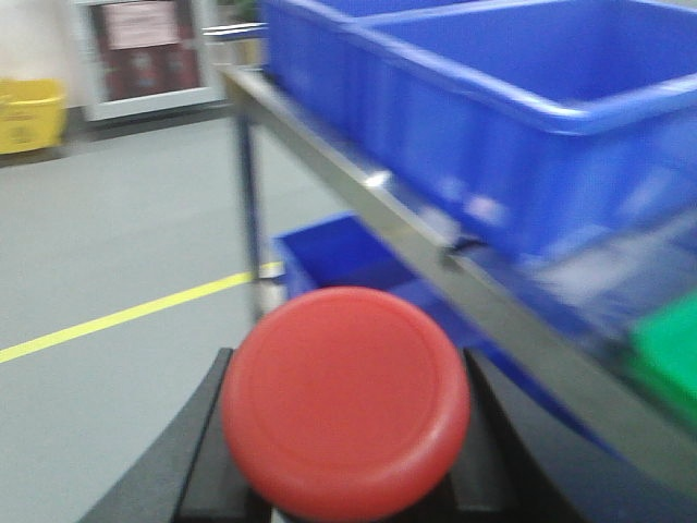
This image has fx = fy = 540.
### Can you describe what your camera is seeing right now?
A round red object is right in front of my gripper, with blue plastic bins on a metal-edged table to the right and a grey floor with a yellow line to the left.

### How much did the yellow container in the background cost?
I can't tell its price from the picture.

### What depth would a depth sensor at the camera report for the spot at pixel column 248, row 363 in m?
Approx. 0.09 m.

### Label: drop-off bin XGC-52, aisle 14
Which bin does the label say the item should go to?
Bin XGC-52.

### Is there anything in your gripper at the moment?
Yes, I seem to be holding a round, red, cap-like object.

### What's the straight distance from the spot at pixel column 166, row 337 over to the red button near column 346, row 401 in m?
Approx. 1.71 m.

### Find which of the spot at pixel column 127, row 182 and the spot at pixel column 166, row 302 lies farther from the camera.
The spot at pixel column 127, row 182.

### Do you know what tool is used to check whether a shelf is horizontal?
A spirit level.

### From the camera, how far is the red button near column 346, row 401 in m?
Approx. 0.09 m.

